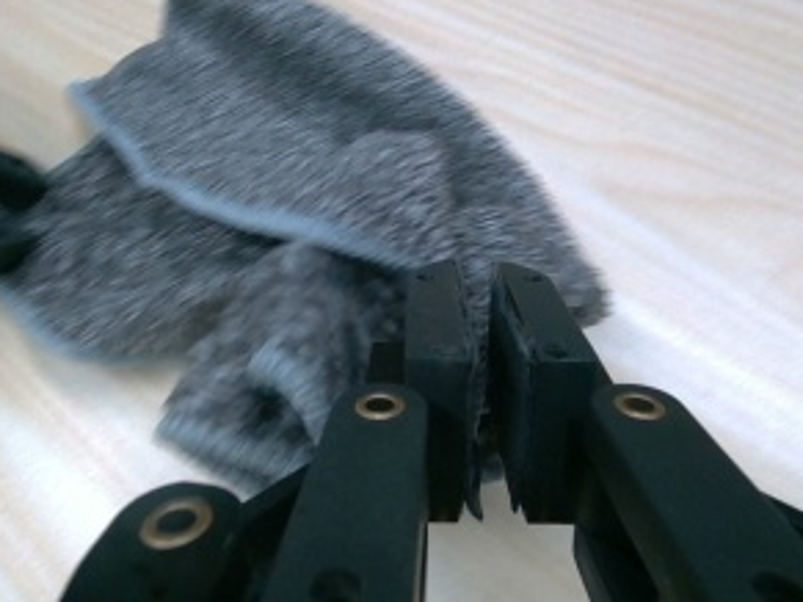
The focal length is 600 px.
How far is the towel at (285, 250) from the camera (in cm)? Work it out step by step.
Real size ≈ 12.1 cm
Edge pixels: (186, 360), (438, 83)
Apparent size = sqrt((438 - 186)^2 + (360 - 83)^2) = 374 px
Depth = focal length * real size / apparent size = 600 * 12.1 / 374 = 19.4 cm
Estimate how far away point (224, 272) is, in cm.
19.2
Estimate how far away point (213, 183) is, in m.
0.203
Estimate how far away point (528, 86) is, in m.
0.232
